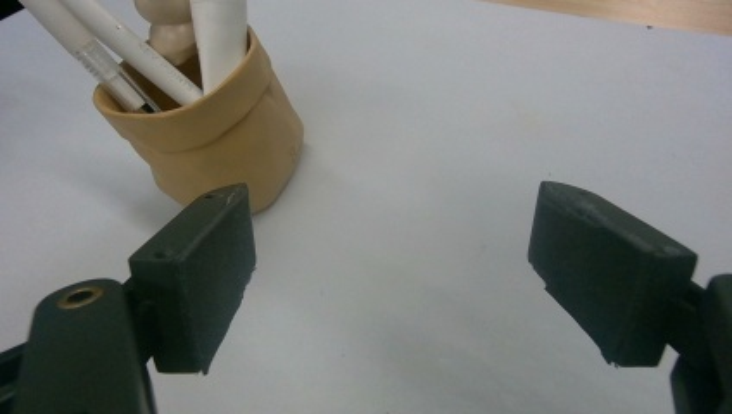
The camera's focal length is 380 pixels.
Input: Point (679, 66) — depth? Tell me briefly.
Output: Roughly 24.3 cm from the viewpoint.
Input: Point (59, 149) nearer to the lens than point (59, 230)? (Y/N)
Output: N
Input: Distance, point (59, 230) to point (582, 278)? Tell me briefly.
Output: Roughly 26.6 cm.
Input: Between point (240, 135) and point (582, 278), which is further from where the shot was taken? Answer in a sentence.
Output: Point (240, 135) is deeper.
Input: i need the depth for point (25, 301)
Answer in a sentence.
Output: Its depth is about 19.2 cm.
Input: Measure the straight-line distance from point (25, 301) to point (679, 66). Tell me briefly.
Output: approx 40.8 cm
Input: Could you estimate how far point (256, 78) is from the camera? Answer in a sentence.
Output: Point (256, 78) sits about 16.8 cm away.
